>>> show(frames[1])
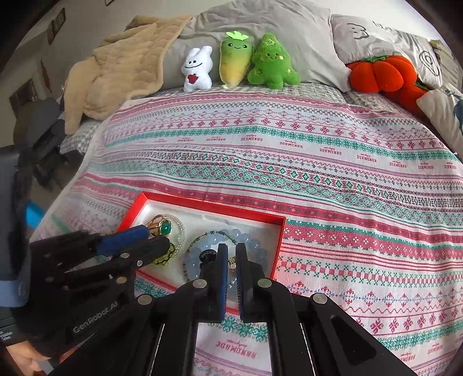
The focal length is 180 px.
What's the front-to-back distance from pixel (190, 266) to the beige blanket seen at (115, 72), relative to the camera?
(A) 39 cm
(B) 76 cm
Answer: A
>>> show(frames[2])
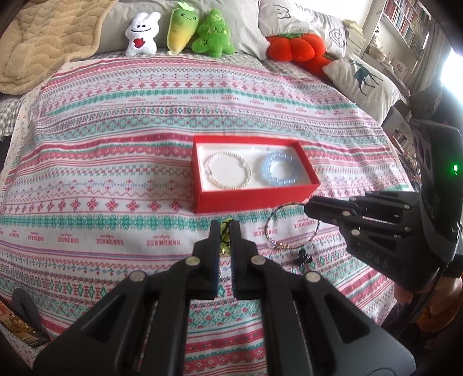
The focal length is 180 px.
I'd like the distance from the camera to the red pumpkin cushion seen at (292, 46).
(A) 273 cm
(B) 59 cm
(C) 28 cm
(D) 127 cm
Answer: B
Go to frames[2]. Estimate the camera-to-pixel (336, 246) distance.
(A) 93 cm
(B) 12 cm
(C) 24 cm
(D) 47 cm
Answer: C
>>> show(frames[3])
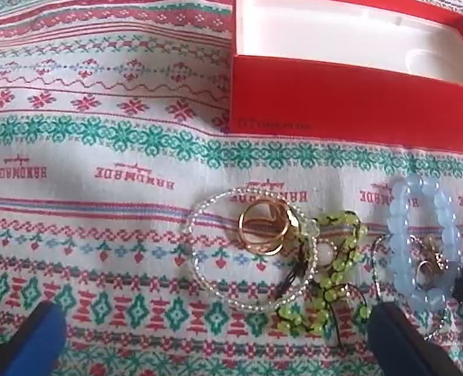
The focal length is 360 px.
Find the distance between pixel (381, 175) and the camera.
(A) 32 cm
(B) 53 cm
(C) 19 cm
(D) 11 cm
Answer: C
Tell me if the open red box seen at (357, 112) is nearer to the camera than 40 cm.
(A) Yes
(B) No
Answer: A
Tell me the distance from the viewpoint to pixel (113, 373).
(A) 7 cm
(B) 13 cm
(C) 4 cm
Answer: B
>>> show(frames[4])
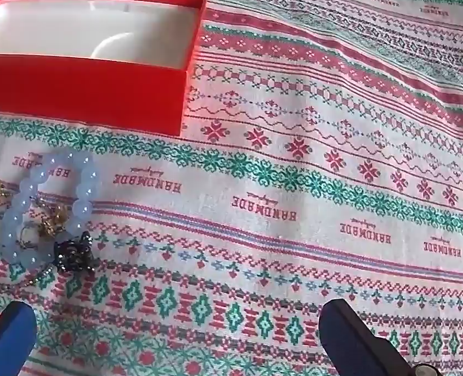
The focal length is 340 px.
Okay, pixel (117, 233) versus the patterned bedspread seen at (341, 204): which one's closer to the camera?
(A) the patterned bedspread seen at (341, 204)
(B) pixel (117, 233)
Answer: B
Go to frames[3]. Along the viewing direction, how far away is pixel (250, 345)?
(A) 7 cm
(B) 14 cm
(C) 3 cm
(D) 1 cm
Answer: B
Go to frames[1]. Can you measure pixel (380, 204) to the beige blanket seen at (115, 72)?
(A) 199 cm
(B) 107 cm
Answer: B
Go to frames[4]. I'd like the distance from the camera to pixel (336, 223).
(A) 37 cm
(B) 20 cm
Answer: B
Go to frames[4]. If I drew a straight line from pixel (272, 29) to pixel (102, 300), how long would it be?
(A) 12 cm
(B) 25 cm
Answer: B
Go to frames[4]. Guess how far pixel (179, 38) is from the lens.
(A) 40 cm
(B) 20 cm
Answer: B
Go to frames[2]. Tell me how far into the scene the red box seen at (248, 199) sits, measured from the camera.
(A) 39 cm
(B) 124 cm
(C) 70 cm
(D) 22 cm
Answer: D
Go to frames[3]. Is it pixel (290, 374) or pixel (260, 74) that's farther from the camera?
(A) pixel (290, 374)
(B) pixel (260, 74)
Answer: B
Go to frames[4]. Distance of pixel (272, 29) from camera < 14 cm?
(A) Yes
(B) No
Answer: B
